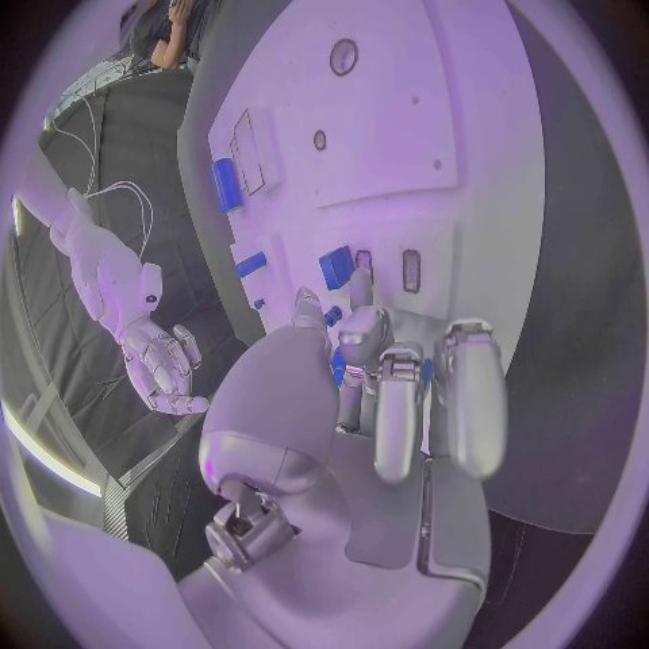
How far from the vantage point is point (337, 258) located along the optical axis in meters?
0.129

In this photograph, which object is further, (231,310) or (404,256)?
(231,310)

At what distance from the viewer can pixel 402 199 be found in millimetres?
99

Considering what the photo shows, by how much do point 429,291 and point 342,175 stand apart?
8.7 cm

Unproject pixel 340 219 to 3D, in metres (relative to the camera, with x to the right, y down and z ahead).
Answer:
(0.010, -0.067, 0.135)

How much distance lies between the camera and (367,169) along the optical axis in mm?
100

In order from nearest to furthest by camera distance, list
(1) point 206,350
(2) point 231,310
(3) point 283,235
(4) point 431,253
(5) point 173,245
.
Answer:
(4) point 431,253, (3) point 283,235, (2) point 231,310, (5) point 173,245, (1) point 206,350

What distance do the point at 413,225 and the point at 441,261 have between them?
2.5cm

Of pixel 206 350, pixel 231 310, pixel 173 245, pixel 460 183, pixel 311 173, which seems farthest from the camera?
pixel 206 350

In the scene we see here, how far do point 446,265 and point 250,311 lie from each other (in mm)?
386

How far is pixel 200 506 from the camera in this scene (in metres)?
0.553

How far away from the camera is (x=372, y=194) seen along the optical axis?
0.105 metres

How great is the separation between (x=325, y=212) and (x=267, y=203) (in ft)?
0.300

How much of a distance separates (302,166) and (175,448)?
127.6cm

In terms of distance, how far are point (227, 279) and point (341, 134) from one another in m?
0.419

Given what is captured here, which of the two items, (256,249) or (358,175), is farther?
(256,249)

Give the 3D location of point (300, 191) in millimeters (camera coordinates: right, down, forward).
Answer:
(-24, -97, 149)

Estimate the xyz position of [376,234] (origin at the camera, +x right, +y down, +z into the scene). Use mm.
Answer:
(33, -50, 117)

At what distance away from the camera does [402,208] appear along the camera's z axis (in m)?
0.102

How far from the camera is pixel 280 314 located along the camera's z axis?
0.851 ft

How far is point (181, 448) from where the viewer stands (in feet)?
2.514

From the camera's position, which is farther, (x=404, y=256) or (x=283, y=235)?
(x=283, y=235)

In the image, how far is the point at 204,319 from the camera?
0.935 meters
